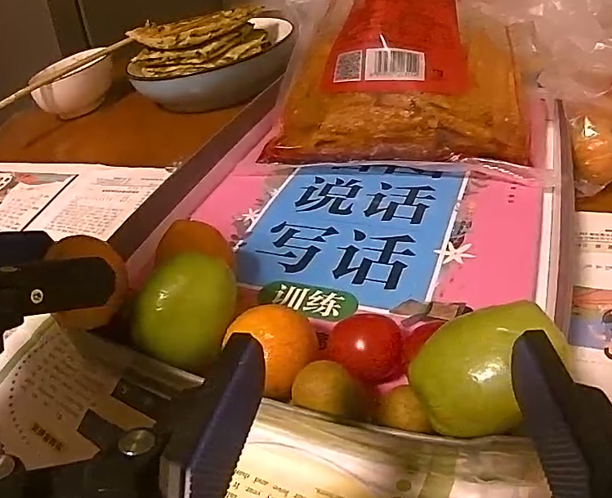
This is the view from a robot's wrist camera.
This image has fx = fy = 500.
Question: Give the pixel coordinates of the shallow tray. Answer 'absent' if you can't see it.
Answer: <316, 416>

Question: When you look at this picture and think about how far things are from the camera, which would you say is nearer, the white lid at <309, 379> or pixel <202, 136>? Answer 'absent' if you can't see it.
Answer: absent

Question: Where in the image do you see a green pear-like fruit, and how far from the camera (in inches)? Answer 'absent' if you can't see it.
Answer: <471, 371>, 5.2 in

